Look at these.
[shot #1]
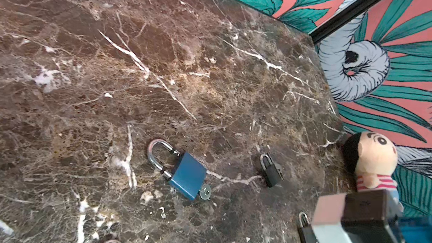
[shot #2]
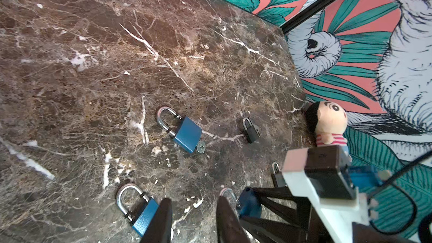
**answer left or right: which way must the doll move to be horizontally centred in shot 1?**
left

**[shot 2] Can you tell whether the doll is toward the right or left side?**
right

